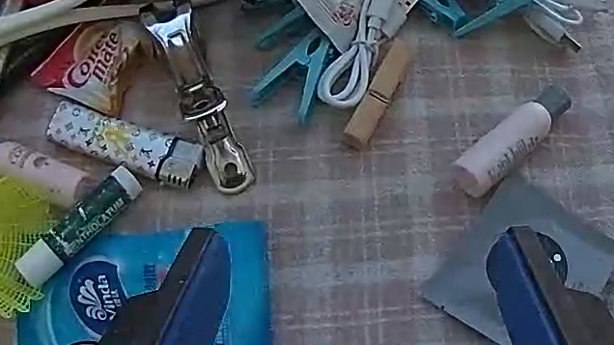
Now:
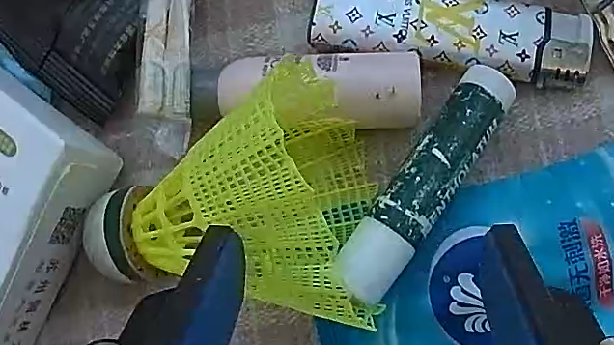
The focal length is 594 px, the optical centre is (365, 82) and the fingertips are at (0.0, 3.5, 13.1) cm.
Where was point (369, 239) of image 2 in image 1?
[37, 251]
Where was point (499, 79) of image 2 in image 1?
[128, 177]
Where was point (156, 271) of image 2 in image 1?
out of view
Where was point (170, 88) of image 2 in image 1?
out of view
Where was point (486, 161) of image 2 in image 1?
[123, 221]
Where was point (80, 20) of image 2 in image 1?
out of view
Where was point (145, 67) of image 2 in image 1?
out of view
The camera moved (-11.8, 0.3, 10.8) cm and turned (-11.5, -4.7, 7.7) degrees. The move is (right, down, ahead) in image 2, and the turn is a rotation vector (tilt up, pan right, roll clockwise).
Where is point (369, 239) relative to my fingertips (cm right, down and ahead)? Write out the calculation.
Same point in image 1: (37, 251)
Lens distortion: too large to triangulate
Estimated depth ≈ 13.7 cm
Right of the camera = (x - centre x) * depth / focal length = (369 - 365) * 13.7 / 594 = 0.1 cm
Down from the camera = (y - centre y) * depth / focal length = (239 - 82) * 13.7 / 594 = 3.6 cm
From the fingertips = (right, down, depth) - fingertips = (0.1, 3.6, 13.7) - (0.0, 3.5, 13.1) = (0.1, 0.1, 0.6) cm
Between the fingers? maybe
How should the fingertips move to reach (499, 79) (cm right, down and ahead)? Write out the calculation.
Same point in image 1: (128, 177)
Lens distortion: too large to triangulate
Estimated depth ≈ 15.4 cm
Right of the camera = (x - centre x) * depth / focal length = (499 - 365) * 15.4 / 594 = 3.5 cm
Down from the camera = (y - centre y) * depth / focal length = (79 - 82) * 15.4 / 594 = -0.1 cm
From the fingertips = (right, down, depth) - fingertips = (3.5, -0.1, 15.4) - (0.0, 3.5, 13.1) = (3.5, -3.6, 2.3) cm
Between the fingers? no
